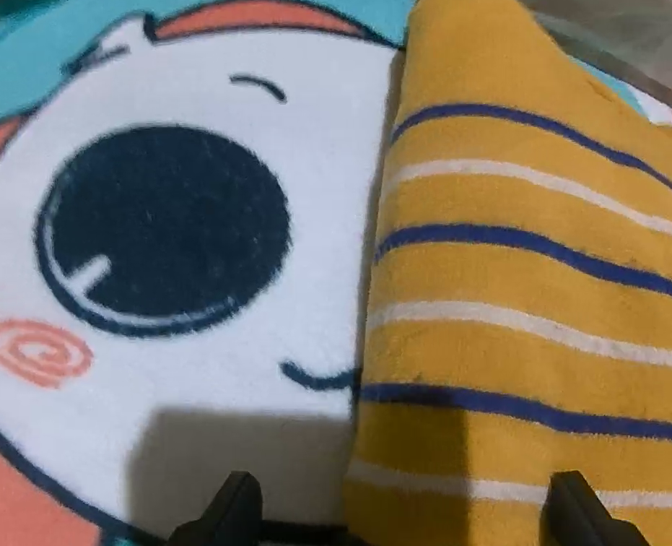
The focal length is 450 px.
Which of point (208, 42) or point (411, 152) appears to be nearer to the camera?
point (411, 152)

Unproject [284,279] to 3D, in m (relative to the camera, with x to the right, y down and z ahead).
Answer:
(-0.018, 0.002, 0.152)

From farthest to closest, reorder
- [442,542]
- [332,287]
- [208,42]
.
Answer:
[208,42] → [332,287] → [442,542]

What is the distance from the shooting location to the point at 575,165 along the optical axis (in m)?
0.127

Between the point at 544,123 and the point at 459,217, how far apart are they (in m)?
0.057

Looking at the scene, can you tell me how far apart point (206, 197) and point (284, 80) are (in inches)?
2.92

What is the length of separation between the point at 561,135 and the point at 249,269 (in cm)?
11.6

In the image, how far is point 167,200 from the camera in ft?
0.519

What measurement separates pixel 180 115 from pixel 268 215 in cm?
6.8

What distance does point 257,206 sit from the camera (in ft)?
0.532

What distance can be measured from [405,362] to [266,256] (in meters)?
0.073

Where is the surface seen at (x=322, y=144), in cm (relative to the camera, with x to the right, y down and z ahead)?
(-0.7, -5.4, 18.0)

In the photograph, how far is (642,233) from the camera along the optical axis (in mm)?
123

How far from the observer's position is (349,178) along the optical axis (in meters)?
0.174

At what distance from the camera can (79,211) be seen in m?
0.152

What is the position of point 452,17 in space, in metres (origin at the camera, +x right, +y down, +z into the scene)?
(0.042, -0.109, 0.158)

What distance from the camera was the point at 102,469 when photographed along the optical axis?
0.115 metres

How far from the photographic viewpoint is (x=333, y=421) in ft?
0.437

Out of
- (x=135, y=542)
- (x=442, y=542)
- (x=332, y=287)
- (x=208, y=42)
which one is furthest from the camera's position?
(x=208, y=42)

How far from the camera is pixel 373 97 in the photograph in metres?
0.199

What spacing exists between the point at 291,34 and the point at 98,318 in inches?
6.67

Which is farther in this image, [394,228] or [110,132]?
[110,132]

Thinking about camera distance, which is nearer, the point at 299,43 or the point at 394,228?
the point at 394,228
